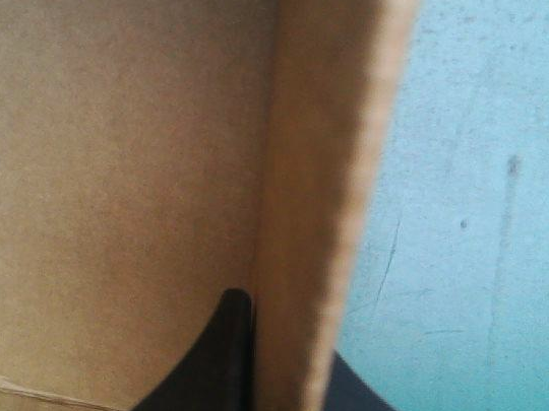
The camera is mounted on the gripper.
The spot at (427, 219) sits 25.6 centimeters from the camera.
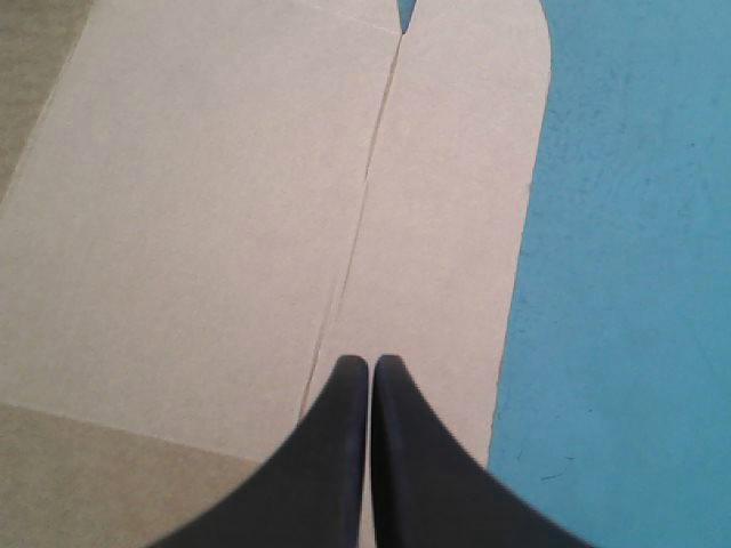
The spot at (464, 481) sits 7.5 centimeters from the camera.
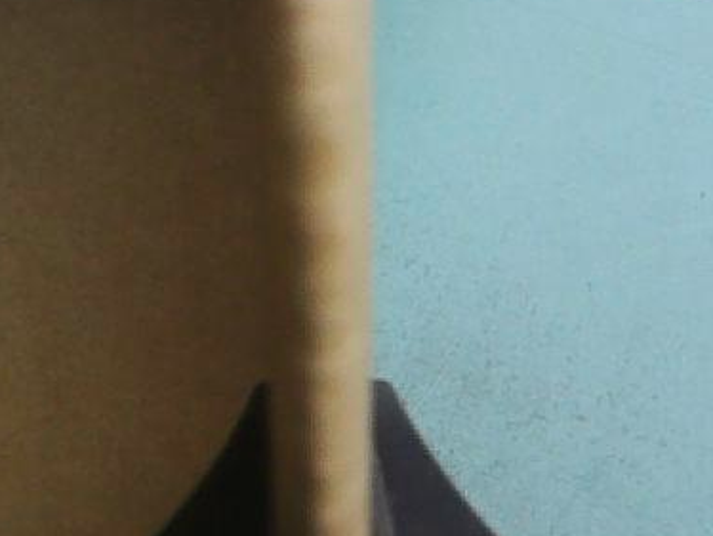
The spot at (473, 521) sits 8.7 centimeters from the camera.
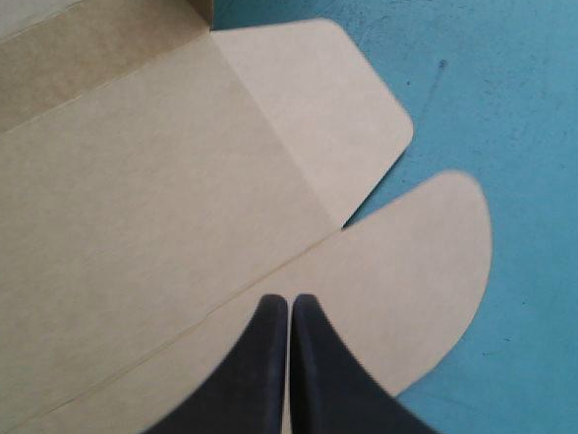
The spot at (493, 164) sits 37.2 centimeters from the camera.
